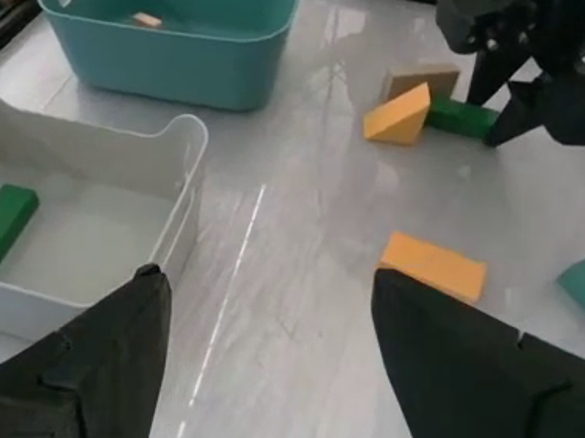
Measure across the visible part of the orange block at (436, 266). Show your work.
True size ≈ 6.3 cm
Opposite edges: (387, 247), (483, 285)
Apparent size = sqrt((483 - 387)^2 + (285 - 247)^2) = 103 px
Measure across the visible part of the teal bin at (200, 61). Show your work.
True size ≈ 21.0 cm
Opposite edges: (41, 7), (285, 38)
Apparent size = sqrt((285 - 41)^2 + (38 - 7)^2) = 246 px
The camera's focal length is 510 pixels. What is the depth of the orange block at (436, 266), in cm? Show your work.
Depth = focal length * true size / apparent size = 510 * 6.3 / 103 = 31.2 cm
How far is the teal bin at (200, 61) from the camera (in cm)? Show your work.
Depth = focal length * true size / apparent size = 510 * 21.0 / 246 = 43.5 cm
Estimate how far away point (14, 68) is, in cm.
49.5
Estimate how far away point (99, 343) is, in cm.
7.0
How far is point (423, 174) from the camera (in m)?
0.414
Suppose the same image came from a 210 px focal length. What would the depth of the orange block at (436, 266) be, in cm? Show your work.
Depth = focal length * true size / apparent size = 210 * 6.3 / 103 = 12.8 cm
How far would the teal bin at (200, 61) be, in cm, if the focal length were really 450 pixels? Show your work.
Depth = focal length * true size / apparent size = 450 * 21.0 / 246 = 38.4 cm
